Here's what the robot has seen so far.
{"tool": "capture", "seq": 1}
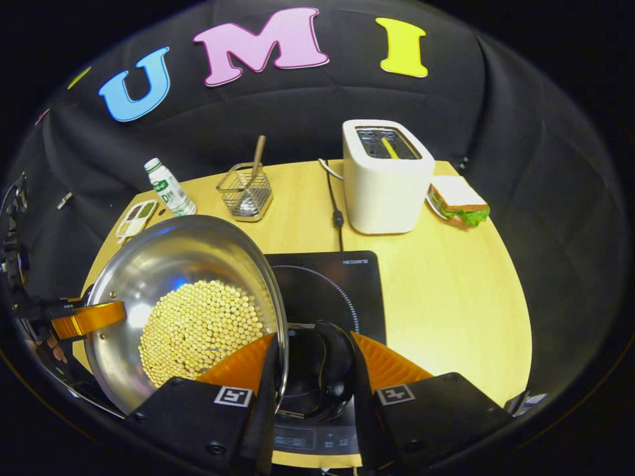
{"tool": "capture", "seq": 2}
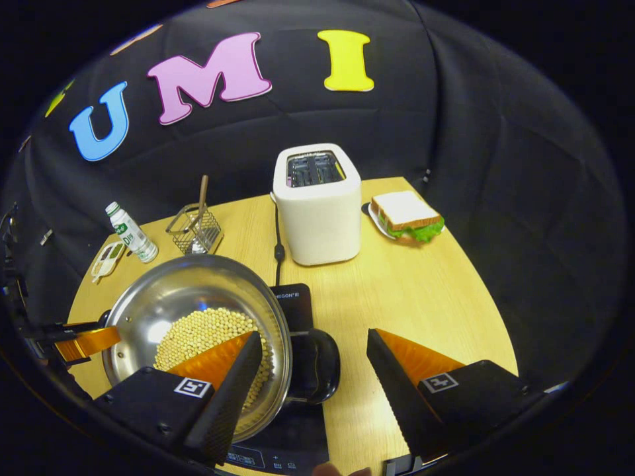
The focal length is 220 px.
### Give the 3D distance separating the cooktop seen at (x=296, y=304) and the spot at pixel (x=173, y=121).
Approx. 70.3 cm

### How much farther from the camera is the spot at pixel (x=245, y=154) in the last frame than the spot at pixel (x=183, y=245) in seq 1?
41.5 cm

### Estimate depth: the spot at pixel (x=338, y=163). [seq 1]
Approx. 55.6 cm

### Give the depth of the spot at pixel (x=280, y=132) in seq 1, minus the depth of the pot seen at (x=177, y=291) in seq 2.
37.5 cm

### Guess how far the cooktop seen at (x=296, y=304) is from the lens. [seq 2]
Approx. 26.4 cm

